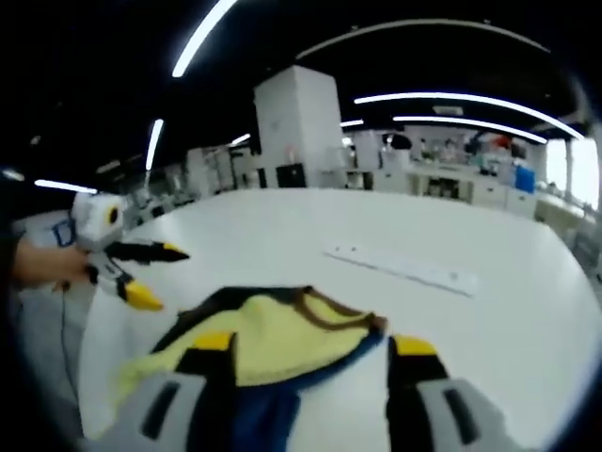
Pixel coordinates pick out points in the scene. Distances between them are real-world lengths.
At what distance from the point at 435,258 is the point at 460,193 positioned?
4.529 metres

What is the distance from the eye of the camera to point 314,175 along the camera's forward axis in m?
2.704

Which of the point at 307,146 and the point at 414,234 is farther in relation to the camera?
the point at 307,146

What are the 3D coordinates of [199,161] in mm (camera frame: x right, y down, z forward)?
(-3218, -2486, 4861)

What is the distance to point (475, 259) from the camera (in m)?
0.290

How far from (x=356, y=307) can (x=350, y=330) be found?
2.41 inches

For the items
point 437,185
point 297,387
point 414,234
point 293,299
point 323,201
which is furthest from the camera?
point 437,185

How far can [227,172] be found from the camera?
5.597 m

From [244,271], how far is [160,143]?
5.818 m

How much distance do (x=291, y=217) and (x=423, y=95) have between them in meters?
4.676

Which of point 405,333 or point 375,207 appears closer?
point 405,333

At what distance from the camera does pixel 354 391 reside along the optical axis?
14.6cm

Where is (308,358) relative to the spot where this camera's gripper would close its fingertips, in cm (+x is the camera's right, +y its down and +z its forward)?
(-1.1, 4.8, 3.3)

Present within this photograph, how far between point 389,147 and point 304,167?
2028mm

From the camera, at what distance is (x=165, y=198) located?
4.300m

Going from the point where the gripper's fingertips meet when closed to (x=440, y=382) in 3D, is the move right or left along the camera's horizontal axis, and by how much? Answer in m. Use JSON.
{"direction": "right", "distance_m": 0.040}

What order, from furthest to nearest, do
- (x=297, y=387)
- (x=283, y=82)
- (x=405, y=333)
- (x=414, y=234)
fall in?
(x=283, y=82) > (x=414, y=234) > (x=405, y=333) > (x=297, y=387)

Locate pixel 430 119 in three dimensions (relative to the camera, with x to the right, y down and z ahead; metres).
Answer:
(3.630, -3.749, 4.156)

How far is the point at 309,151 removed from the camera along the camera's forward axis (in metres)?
2.560

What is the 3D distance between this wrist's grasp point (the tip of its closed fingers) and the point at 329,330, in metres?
0.085

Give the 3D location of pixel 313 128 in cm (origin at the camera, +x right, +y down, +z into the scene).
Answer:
(7.9, -169.2, 251.4)

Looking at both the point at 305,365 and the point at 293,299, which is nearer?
the point at 305,365

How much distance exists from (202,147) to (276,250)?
6.083 m

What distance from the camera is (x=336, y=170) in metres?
2.477

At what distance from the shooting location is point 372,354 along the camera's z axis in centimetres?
18.1

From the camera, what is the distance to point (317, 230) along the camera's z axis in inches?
20.77

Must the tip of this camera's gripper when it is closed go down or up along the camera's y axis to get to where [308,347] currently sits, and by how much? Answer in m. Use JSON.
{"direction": "down", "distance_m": 0.044}
